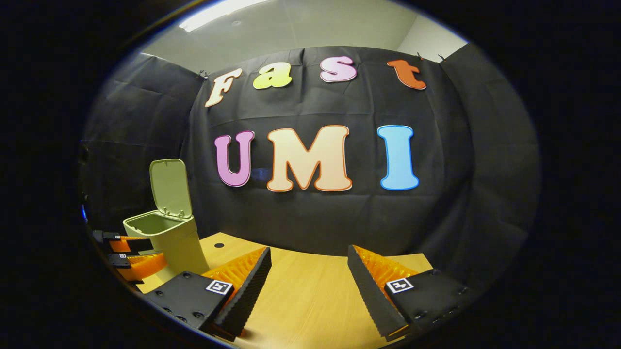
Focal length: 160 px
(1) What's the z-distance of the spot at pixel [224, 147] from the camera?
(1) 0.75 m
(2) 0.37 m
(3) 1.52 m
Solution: 1
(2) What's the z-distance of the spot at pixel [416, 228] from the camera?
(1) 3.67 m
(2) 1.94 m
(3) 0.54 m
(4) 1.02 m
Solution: 3
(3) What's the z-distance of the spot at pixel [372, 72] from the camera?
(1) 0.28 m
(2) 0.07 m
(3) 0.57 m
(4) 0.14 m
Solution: 3
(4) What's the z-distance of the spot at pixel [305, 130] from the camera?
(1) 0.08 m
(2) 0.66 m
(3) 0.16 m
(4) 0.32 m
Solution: 2
